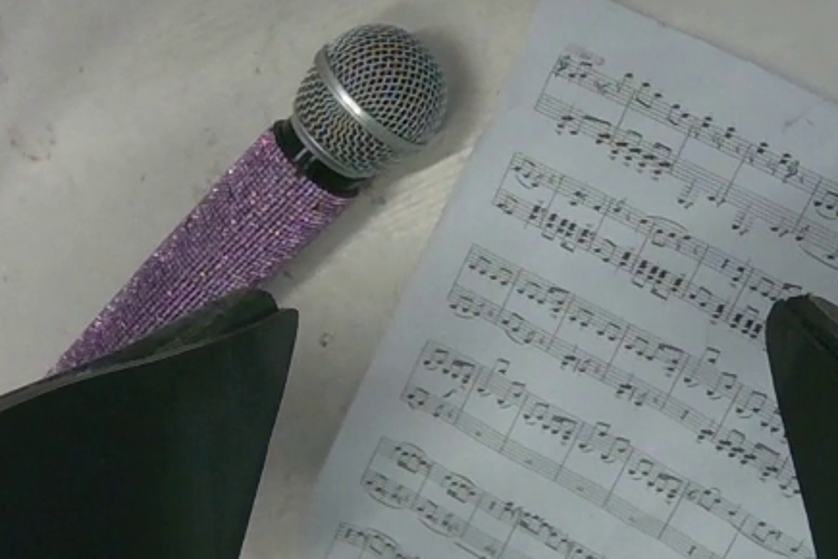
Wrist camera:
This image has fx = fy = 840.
[request] If the screen darkens row by row starting at the top, which of the sheet-music page at (561, 521) or the microphone at (374, 91) goes dark first?
[reply] the microphone
[request] Suppose this photo were printed on window glass so it reads correctly from indoors. Seen from outdoors, is the sheet-music page at (561, 521) to the left or right of the microphone at (374, 91)?
[reply] left
[request] After turning the image 90 degrees counterclockwise, is the sheet-music page at (561, 521) below or above the microphone at (374, 91)?
[reply] above
